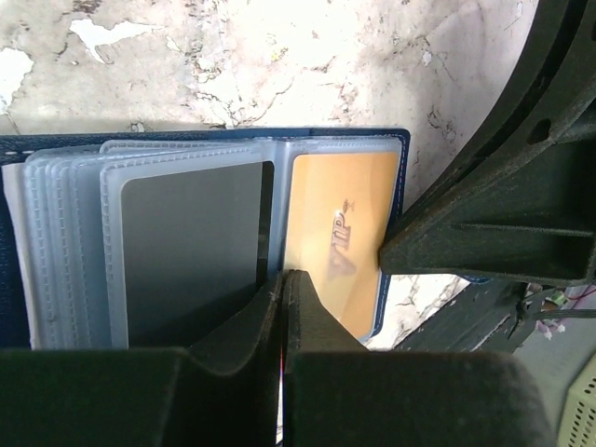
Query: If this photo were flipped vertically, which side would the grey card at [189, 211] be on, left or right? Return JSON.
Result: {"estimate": "left"}
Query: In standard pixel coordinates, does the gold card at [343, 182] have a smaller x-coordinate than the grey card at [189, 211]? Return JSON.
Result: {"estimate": "no"}
